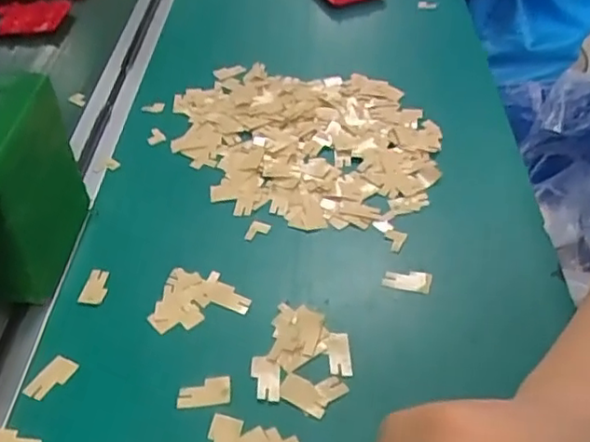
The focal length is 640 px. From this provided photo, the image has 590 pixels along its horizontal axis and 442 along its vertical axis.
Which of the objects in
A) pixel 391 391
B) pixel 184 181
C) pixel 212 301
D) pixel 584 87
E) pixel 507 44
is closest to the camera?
pixel 391 391

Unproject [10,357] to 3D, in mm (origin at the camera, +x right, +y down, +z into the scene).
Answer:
(-161, 78, 351)

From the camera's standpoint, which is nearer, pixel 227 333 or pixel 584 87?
pixel 227 333

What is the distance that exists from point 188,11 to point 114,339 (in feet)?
2.211

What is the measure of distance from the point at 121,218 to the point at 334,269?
0.491 ft

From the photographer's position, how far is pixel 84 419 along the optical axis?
32.4cm

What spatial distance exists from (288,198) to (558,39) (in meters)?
0.652

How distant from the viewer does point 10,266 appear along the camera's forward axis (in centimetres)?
34.8

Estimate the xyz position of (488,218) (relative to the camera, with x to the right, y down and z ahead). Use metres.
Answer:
(0.126, -0.002, 0.427)

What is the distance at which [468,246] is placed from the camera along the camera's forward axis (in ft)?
1.350

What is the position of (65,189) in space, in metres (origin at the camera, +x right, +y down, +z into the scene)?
(-0.149, -0.020, 0.402)

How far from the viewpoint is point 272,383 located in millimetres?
335

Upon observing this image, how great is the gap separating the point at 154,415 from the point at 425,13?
0.502 metres

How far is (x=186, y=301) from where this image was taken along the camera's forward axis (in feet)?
1.237

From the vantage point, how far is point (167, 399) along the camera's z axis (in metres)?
0.331

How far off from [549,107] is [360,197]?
0.444 metres

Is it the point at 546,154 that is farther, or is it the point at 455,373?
the point at 546,154

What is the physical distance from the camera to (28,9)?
64.5cm

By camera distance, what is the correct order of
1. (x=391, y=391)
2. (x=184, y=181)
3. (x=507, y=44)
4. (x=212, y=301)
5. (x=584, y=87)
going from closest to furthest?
(x=391, y=391), (x=212, y=301), (x=184, y=181), (x=584, y=87), (x=507, y=44)

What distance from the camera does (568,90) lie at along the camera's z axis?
0.781 metres

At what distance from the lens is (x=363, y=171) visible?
0.459 metres

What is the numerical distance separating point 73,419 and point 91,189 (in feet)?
0.614
